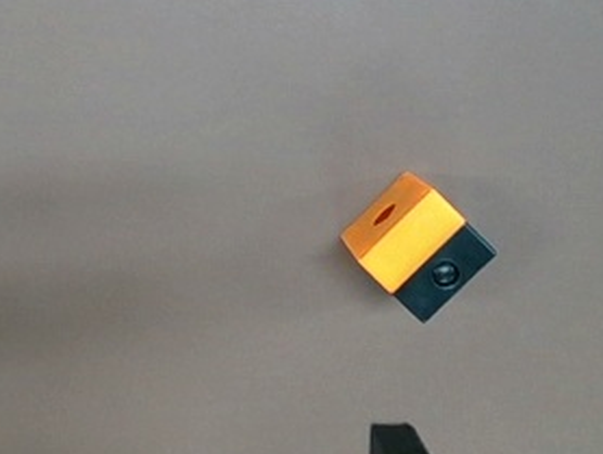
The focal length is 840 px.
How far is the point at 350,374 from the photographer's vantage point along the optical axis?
69.4 centimetres

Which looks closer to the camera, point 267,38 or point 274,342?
point 267,38

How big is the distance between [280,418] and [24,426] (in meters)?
0.21

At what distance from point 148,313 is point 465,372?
255mm

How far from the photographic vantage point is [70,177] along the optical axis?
0.63 meters

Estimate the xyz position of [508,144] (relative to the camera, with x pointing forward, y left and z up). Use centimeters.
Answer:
(66.6, -15.6, 6.4)

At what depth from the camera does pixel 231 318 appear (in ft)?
2.20

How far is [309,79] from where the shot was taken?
634 millimetres

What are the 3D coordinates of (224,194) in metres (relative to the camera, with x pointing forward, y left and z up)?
(0.647, 0.060, 0.025)

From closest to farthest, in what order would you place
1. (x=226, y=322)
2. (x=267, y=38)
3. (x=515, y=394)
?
(x=267, y=38) → (x=226, y=322) → (x=515, y=394)

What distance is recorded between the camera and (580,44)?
0.66 m

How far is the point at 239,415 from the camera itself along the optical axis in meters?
0.69

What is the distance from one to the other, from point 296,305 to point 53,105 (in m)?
0.24

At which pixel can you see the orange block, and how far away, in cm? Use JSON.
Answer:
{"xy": [417, 246], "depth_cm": 59.6}

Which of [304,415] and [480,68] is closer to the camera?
[480,68]

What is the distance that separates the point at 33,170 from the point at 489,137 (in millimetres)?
349

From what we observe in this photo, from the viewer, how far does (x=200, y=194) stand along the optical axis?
2.115 feet

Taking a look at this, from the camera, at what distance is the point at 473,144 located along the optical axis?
663 mm
